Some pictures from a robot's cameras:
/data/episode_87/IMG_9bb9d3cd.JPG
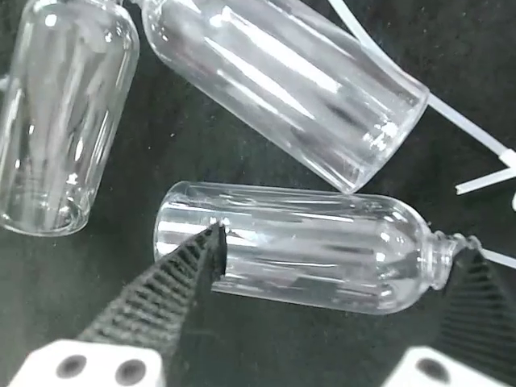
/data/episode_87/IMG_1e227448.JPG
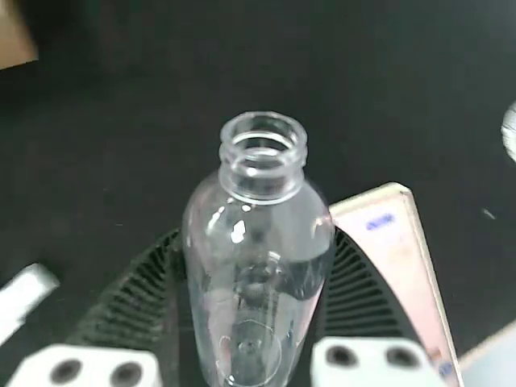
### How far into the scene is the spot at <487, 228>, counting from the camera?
~27.8 cm

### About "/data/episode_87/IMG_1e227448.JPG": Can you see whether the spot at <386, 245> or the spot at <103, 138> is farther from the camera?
the spot at <386, 245>

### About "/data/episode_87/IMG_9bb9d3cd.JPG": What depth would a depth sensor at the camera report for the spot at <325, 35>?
~13.6 cm

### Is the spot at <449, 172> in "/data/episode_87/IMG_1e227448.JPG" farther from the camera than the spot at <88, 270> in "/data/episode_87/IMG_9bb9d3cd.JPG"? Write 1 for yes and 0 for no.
1

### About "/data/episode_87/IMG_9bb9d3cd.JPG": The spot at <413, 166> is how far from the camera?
~14.4 cm

